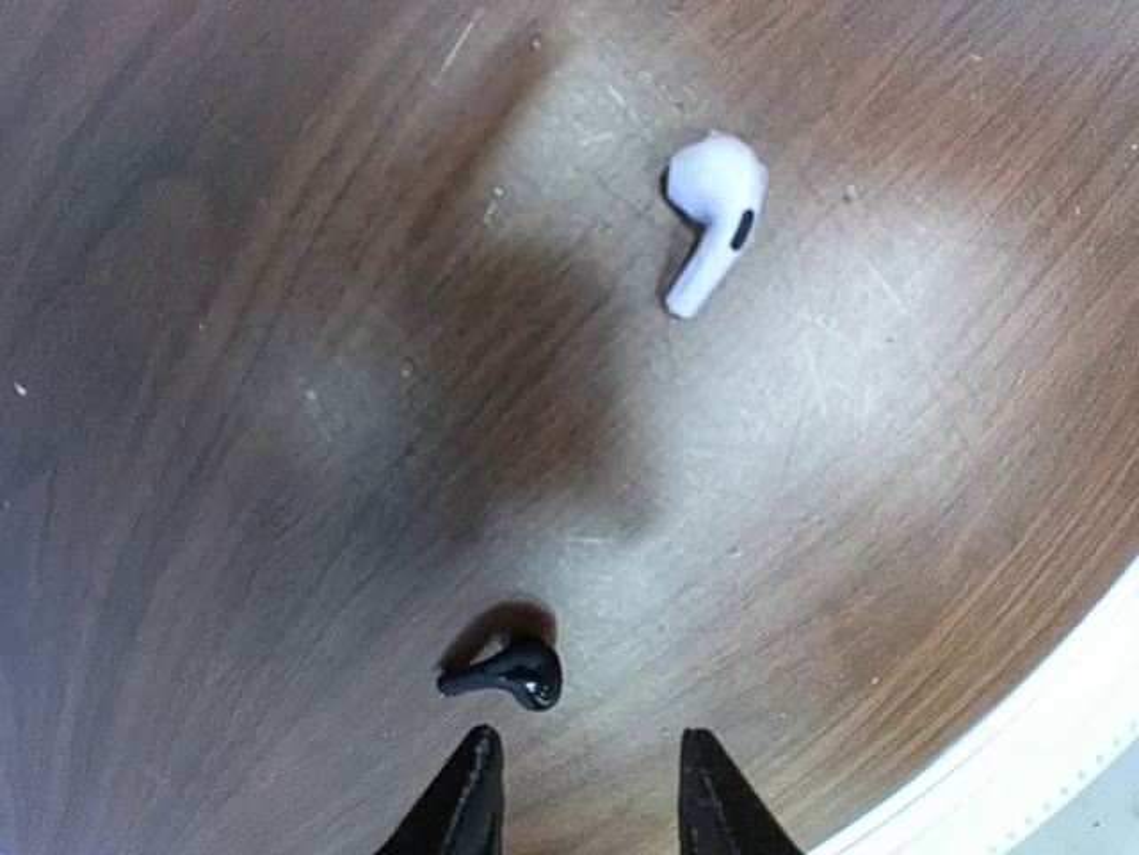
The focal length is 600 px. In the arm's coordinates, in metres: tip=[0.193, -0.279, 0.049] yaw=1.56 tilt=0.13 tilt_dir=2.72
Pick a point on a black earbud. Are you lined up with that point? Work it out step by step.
Black earbud: pixel (508, 677)
Spot straight below the gripper: (581, 622)
Gap right in the picture ≈ -0.017 m
Gap up in the picture ≈ -0.010 m
Picture right, in the arm's axes = (cos(yaw), sin(yaw)) = (cos(1.56), sin(1.56)) = (0.011, 1.000)
Picture up, in the arm's axes = (-sin(yaw), cos(yaw)) = (-1.000, 0.011)
Move = gap right × picture right + gap up × picture up = -0.017 × (0.011, 1.000) + (-0.010) × (-1.000, 0.011) = (0.010, -0.017) m
Target = tip + move = (0.193, -0.279) + (0.010, -0.017) = (0.203, -0.296) m
Length of the move = √(0.010² + (-0.017)²) = 0.01972 m
Lined up (within 0.02 m)? 0.01972 < 0.02, so yes
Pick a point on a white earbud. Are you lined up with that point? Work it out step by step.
White earbud: pixel (716, 221)
Spot straight below the gripper: (581, 622)
Gap right in the picture ≈ 0.022 m
Gap up in the picture ≈ 0.085 m
Picture right, in the arm's axes = (cos(yaw), sin(yaw)) = (cos(1.56), sin(1.56)) = (0.011, 1.000)
Picture up, in the arm's axes = (-sin(yaw), cos(yaw)) = (-1.000, 0.011)
Move = gap right × picture right + gap up × picture up = 0.022 × (0.011, 1.000) + 0.085 × (-1.000, 0.011) = (-0.085, 0.023) m
Target = tip + move = (0.193, -0.279) + (-0.085, 0.023) = (0.108, -0.256) m
Length of the move = √((-0.085)² + 0.023²) = 0.088 m
Lined up (within 0.02 m)? 0.088 ≥ 0.02, so no
